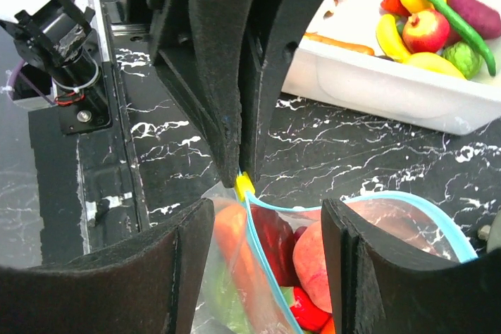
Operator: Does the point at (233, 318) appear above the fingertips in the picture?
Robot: no
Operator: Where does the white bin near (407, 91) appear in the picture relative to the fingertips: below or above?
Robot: above
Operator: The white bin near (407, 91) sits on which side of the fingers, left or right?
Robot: right
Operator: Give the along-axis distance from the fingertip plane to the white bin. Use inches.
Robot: 10.6 inches
